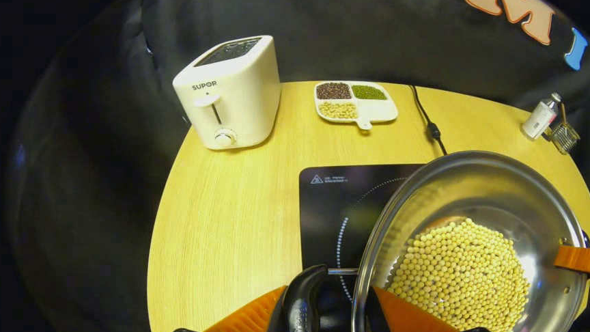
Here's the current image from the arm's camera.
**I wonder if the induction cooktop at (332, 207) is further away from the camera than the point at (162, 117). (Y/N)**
N.

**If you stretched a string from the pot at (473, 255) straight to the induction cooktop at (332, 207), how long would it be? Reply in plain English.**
Roughly 16.1 centimeters.

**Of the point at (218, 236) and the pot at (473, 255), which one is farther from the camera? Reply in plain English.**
The farther one is the point at (218, 236).

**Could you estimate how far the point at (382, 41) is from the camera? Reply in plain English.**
I'd estimate 40.9 centimeters.

